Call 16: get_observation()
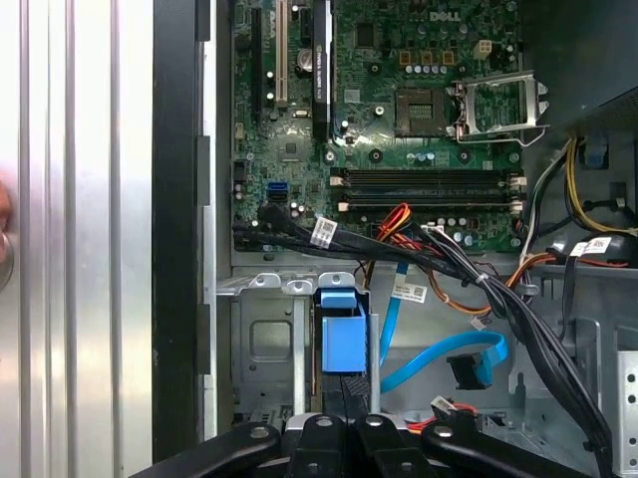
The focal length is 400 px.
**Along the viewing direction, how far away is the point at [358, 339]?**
approximately 19.2 cm

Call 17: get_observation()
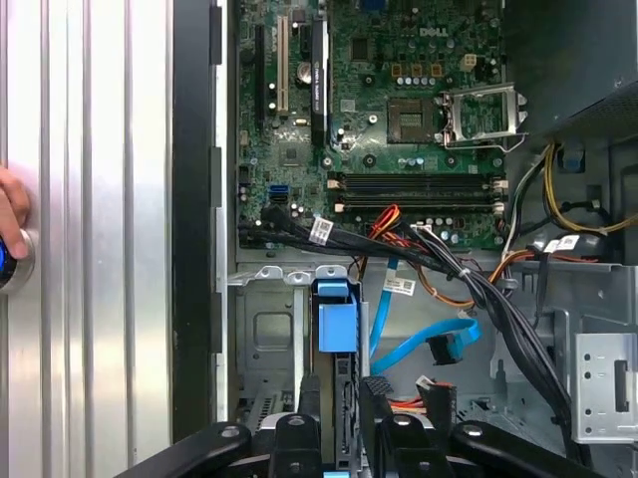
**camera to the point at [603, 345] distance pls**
approximately 21.6 cm

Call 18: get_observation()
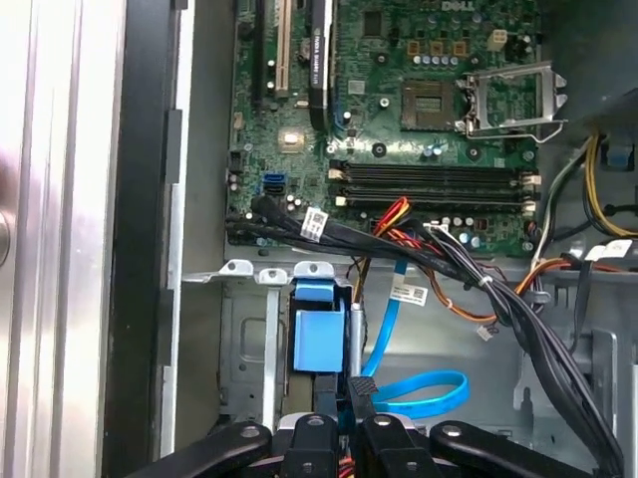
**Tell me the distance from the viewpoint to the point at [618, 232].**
approximately 27.5 cm

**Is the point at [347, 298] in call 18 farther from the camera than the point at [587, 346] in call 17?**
no

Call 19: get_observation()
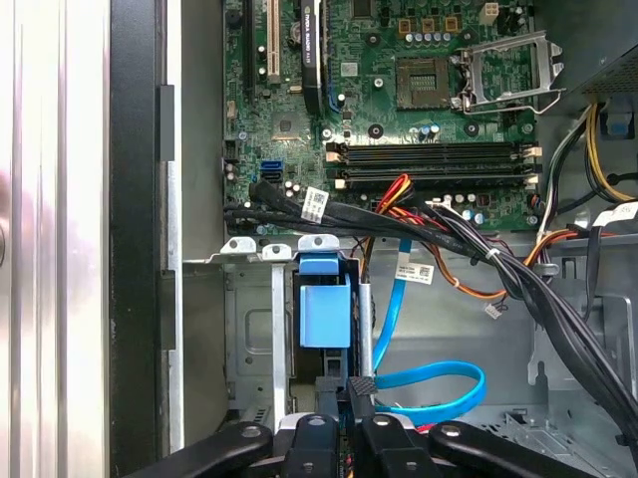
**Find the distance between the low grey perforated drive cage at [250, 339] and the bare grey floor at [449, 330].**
approximately 16.1 cm

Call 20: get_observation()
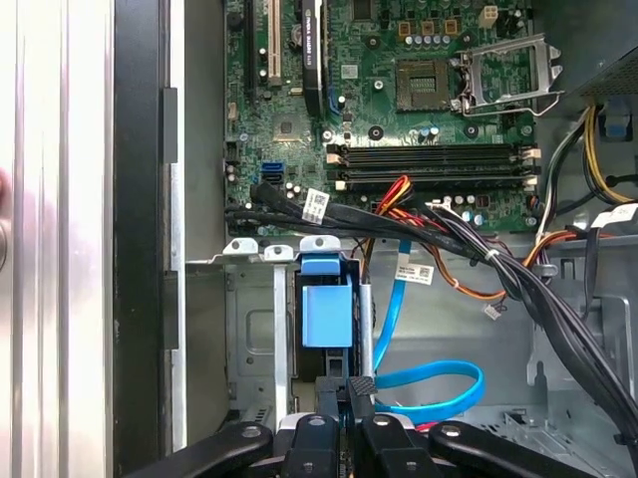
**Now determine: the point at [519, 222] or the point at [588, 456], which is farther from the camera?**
the point at [519, 222]

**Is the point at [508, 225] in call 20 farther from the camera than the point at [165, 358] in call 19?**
yes

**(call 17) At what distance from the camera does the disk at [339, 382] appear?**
approximately 22.2 cm

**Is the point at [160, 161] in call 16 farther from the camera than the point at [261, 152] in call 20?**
no

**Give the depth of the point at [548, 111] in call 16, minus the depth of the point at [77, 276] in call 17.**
-6.8 cm

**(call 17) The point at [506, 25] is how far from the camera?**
approximately 36.8 cm

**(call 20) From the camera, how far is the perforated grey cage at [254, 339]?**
approximately 32.2 cm

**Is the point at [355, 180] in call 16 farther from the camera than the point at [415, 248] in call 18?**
yes

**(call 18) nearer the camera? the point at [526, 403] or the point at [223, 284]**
the point at [526, 403]

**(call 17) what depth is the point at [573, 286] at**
approximately 26.9 cm

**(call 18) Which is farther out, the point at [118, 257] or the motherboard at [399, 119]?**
the motherboard at [399, 119]

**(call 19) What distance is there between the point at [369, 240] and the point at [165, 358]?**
approximately 14.8 cm

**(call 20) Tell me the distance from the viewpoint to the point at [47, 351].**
approximately 33.3 cm

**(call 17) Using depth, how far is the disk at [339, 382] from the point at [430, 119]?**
approximately 25.4 cm

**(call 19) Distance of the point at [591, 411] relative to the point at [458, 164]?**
approximately 19.0 cm

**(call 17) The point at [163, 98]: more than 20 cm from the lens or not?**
yes

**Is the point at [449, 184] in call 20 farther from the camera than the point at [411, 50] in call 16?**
no

